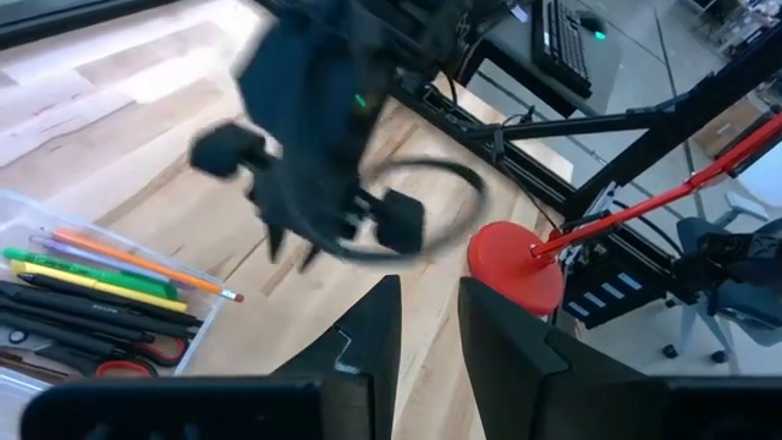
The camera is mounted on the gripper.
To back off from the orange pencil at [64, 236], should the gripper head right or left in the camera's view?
right

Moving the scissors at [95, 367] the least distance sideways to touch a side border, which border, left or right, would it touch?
left

